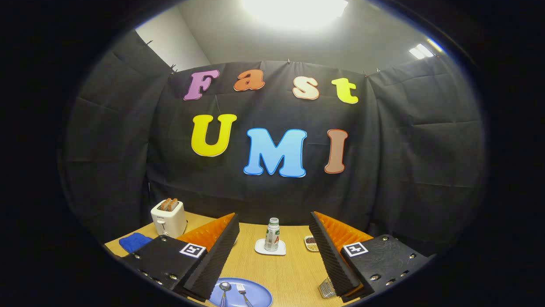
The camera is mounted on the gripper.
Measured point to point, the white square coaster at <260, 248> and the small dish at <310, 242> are 23.9 cm apart.
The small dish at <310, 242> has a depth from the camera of 54.4 cm.
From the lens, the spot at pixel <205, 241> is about 8.0 cm away.
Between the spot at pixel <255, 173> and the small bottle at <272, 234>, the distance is 41.1 cm.
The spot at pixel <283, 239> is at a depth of 59.8 cm.
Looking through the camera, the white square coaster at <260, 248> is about 50.4 cm away.
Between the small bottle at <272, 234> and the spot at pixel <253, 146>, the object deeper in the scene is the spot at pixel <253, 146>.
